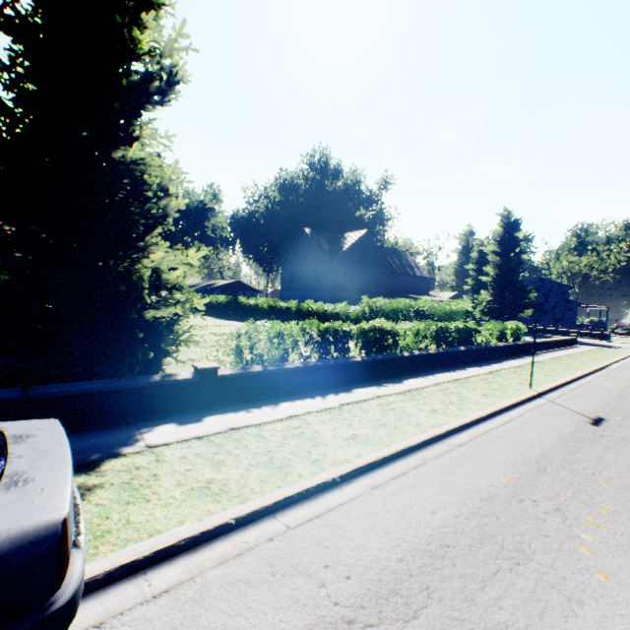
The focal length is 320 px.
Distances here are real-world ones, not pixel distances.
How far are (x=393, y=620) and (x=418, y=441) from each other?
3.32 m

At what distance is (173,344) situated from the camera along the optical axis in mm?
6168

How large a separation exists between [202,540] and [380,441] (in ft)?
10.6

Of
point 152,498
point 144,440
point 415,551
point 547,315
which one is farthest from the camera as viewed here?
point 547,315

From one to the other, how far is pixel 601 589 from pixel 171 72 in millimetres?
10120

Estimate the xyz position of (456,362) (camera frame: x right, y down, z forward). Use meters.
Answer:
(5.98, 2.02, 13.34)

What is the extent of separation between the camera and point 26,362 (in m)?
5.57

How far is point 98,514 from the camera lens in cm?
331

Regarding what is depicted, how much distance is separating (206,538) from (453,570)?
2428 mm

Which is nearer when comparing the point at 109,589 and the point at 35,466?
the point at 35,466

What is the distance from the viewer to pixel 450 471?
484cm

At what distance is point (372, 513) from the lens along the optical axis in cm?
376

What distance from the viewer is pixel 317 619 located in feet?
8.07

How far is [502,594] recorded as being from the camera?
9.09 ft

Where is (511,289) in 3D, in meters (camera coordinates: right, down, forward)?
(25.17, -3.22, 40.38)

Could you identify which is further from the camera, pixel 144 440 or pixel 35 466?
pixel 144 440

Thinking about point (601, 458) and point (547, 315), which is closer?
point (601, 458)

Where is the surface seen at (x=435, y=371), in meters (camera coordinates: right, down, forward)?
(4.52, 2.12, 11.80)

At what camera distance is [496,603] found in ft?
8.77

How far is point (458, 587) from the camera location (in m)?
2.82

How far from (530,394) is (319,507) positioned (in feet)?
27.3

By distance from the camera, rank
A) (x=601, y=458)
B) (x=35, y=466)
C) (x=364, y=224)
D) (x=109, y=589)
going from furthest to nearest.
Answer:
1. (x=364, y=224)
2. (x=601, y=458)
3. (x=109, y=589)
4. (x=35, y=466)

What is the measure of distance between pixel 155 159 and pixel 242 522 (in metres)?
7.59
